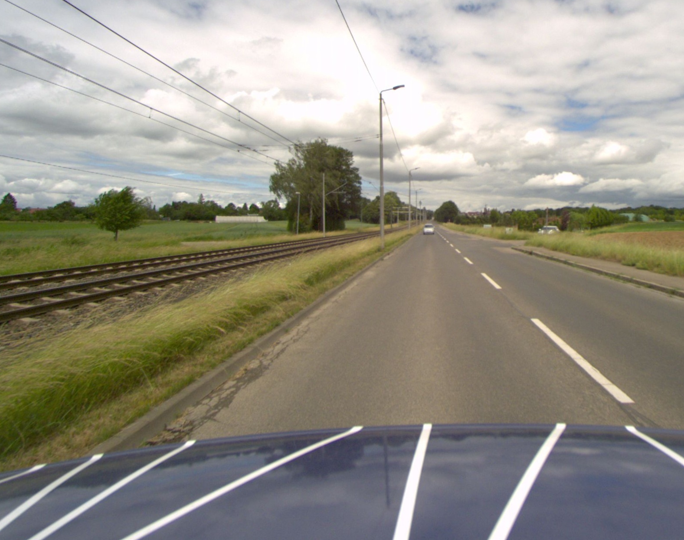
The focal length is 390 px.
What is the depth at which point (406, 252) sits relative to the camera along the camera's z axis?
2267 cm

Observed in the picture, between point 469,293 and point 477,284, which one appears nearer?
point 469,293

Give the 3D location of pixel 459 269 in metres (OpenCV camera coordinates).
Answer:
(4.27, 0.01, 13.66)

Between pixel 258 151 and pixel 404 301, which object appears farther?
pixel 258 151

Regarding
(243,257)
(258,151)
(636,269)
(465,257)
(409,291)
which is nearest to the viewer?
(409,291)

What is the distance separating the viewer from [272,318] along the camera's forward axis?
23.2ft

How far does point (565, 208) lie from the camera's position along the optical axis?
59.0 meters

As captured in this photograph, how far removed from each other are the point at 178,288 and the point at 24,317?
4028 mm

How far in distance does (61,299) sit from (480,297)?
31.6 feet

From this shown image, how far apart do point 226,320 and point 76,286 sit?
31.3 ft

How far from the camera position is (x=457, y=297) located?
871cm

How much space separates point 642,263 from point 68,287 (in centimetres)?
1751

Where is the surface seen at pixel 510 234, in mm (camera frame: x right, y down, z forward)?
(17238, -3513, 37601)

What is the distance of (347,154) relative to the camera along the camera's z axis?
244ft

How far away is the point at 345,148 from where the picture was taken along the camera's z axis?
73664 mm

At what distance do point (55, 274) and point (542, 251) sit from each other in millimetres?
20433

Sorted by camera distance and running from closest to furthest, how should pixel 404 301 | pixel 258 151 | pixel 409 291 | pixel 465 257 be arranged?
pixel 404 301
pixel 409 291
pixel 465 257
pixel 258 151

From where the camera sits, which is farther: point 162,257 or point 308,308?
point 162,257

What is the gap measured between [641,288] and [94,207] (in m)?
37.3

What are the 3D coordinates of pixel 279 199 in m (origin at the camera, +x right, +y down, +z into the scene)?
(-9.96, -12.23, 70.83)

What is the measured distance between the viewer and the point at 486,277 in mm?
11477

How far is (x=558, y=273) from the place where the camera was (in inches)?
475

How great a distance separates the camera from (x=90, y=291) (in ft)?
38.2
